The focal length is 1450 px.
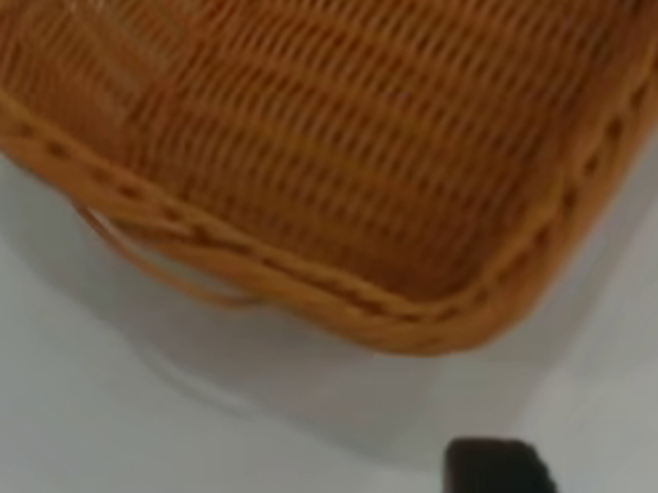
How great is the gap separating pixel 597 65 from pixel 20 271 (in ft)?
0.679

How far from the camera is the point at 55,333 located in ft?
1.575

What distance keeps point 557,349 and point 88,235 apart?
163 millimetres

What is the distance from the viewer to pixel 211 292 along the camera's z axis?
0.469 meters

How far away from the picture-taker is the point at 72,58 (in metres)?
0.475

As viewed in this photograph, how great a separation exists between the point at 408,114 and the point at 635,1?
0.285 feet

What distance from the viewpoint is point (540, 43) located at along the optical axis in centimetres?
49.5

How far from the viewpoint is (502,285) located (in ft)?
1.213

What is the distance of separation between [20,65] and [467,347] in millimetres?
175

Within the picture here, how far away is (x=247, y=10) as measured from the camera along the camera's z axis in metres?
0.519

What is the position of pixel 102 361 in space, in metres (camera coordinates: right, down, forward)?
(-0.074, 0.038, 0.473)

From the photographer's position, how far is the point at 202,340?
1.544 feet

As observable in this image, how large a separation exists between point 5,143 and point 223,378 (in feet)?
0.356

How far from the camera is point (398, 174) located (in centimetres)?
48.0

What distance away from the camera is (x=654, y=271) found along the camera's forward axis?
45.9 centimetres

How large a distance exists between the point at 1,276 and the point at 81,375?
0.162 ft

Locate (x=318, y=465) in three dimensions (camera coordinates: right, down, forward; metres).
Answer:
(-0.003, 0.067, 0.446)

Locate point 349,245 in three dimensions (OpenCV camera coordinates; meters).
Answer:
(0.007, 0.000, 0.473)
